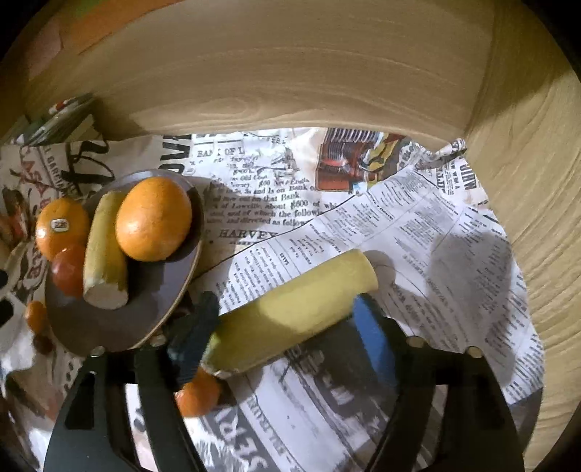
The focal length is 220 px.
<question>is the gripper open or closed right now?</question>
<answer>it's open, with its two fingers spread apart.</answer>
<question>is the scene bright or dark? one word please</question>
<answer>bright</answer>
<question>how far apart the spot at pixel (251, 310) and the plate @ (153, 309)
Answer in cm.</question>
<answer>Roughly 7.1 centimetres.</answer>
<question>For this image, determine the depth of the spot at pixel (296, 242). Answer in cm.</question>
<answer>Its depth is about 17.2 centimetres.</answer>
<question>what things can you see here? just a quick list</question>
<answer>newspaper, dark plate, toy-like fruits and veggies, patterned cloth, gripper fingers</answer>
